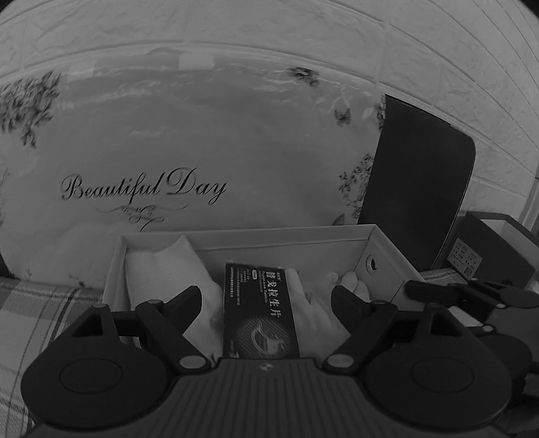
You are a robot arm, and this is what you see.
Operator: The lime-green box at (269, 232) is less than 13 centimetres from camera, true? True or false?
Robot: False
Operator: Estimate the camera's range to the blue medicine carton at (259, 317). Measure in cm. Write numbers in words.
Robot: Nineteen centimetres
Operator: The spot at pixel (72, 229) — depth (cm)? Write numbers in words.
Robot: Twenty-one centimetres
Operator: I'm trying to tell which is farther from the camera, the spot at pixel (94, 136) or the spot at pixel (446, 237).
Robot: The spot at pixel (446, 237)
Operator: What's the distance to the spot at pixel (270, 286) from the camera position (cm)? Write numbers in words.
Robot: Twenty-two centimetres
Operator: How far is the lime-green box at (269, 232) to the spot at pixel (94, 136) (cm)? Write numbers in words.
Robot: Nineteen centimetres
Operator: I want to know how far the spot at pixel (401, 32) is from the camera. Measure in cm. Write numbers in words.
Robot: Nineteen centimetres
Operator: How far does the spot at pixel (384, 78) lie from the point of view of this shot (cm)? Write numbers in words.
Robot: Twenty-two centimetres
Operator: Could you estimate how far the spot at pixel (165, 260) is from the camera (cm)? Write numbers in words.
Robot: Twenty-one centimetres
